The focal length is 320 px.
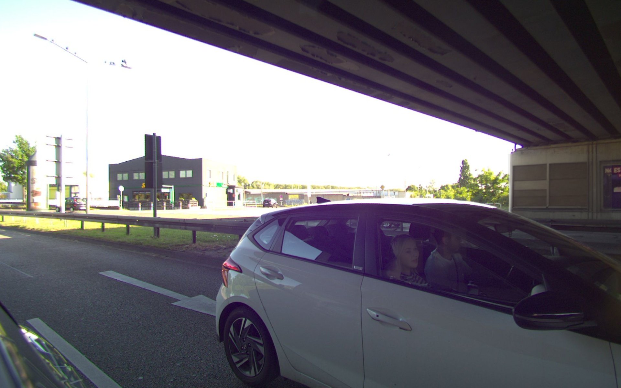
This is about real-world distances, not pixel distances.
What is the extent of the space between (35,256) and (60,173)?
1555cm

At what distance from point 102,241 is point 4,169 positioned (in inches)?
1832

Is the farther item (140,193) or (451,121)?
(140,193)

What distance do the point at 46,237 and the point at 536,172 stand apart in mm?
26712

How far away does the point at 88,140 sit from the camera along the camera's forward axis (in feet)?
63.4

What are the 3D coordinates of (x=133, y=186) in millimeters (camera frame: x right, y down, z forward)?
(-27669, -1018, 51712)

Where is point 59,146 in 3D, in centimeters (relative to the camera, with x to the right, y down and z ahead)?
(-1611, -297, 2113)

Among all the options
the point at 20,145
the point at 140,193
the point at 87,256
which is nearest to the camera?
the point at 87,256

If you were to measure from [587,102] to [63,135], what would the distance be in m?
29.8

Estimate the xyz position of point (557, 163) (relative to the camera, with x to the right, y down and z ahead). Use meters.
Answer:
(15.50, -1.75, 19.84)

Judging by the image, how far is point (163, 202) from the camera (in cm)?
4615

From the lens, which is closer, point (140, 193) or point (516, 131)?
point (516, 131)

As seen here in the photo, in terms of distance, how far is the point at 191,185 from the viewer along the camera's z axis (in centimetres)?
4826

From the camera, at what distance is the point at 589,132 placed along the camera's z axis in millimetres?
19731

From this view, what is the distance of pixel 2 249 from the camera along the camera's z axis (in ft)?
33.3

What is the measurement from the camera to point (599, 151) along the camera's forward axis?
18.8 metres

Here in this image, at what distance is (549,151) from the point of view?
20.3m

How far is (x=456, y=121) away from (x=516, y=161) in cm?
945

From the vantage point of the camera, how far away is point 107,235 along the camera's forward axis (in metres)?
11.5

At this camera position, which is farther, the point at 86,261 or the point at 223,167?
the point at 223,167

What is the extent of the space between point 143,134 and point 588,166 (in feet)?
77.7

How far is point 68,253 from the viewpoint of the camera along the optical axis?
29.2 feet

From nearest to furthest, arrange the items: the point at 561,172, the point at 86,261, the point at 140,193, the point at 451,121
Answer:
the point at 86,261 → the point at 451,121 → the point at 561,172 → the point at 140,193
